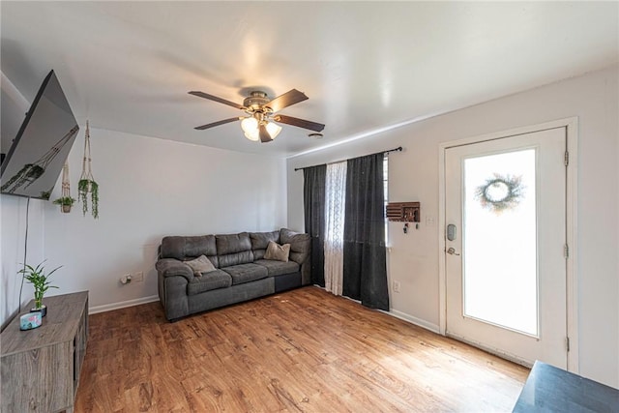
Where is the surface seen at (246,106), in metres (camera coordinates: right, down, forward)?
(-0.57, -0.90, 2.28)

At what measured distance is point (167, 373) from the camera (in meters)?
2.18

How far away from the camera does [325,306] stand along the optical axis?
146 inches

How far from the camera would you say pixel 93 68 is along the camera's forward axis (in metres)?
1.91

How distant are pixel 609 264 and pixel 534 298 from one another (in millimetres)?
583

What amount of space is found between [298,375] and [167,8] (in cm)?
271

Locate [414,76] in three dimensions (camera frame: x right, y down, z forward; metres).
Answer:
(0.85, -1.05, 2.05)

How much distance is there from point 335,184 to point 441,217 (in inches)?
71.0

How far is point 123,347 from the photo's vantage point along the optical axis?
2.56 m

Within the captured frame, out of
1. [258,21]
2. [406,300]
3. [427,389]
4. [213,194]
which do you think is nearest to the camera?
[258,21]

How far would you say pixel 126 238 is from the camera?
368 centimetres

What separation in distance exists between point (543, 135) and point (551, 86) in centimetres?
41

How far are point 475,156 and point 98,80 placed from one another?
3541mm

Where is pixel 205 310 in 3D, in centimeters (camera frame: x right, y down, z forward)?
(-143, 144, 348)

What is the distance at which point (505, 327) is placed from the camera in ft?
7.93

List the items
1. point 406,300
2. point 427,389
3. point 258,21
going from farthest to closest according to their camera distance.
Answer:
point 406,300
point 427,389
point 258,21

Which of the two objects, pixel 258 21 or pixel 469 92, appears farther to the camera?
pixel 469 92

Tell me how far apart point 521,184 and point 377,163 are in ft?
5.33

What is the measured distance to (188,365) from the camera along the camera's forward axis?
7.54 feet

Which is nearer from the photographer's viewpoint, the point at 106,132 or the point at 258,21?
the point at 258,21

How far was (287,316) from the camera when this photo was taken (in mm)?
3330

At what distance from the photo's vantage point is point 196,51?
1701 mm

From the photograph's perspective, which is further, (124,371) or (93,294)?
(93,294)
